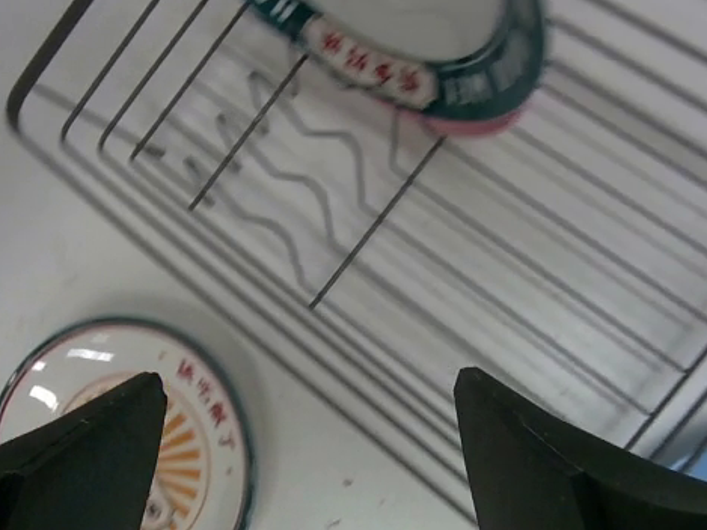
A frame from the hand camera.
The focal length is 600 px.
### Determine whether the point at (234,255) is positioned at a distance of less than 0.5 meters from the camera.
yep

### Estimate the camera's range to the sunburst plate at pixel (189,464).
The distance from the camera to the sunburst plate at pixel (189,464) is 0.38 meters.

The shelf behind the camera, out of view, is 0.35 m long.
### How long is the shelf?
The shelf is 0.35 m long.

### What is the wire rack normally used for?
Holding or drying dishes

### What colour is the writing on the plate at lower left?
Red

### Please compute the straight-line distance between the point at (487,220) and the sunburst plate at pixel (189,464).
The distance from the point at (487,220) to the sunburst plate at pixel (189,464) is 0.25 meters.

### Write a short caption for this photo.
A gripper hovers over a wire dish rack and round plates with red lettering on a white surface.

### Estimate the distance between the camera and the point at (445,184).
From where the picture was taken, the point at (445,184) is about 0.39 meters away.

